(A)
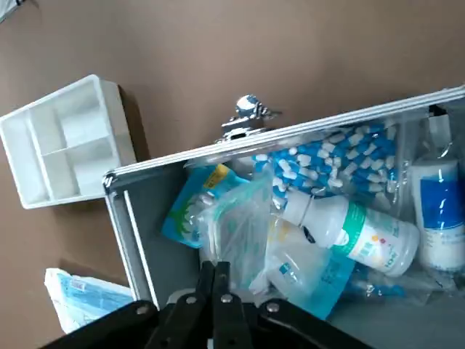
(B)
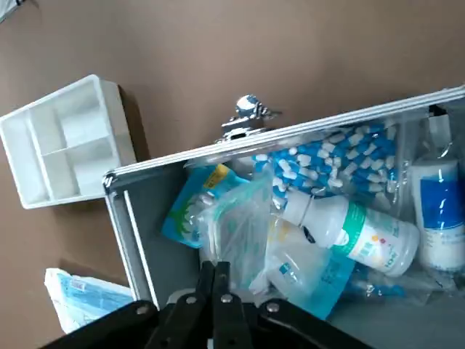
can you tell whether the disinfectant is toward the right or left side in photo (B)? right
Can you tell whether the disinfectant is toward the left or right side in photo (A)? right
